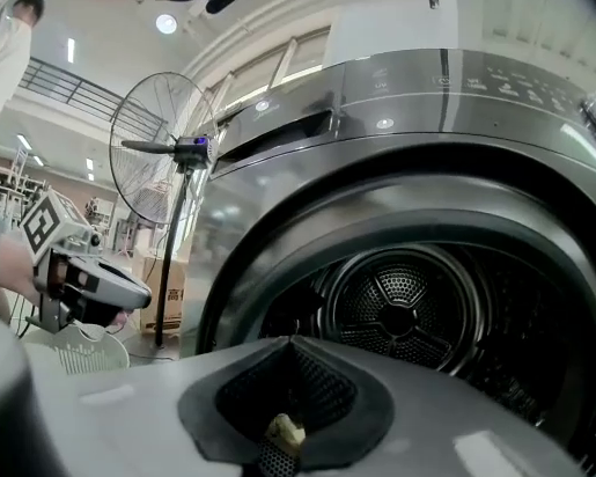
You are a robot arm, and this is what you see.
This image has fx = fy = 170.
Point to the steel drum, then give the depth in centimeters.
(406, 302), 50.0 cm

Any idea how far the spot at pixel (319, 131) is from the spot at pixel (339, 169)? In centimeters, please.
5.2

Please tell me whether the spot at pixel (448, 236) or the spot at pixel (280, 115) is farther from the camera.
spot at pixel (280, 115)

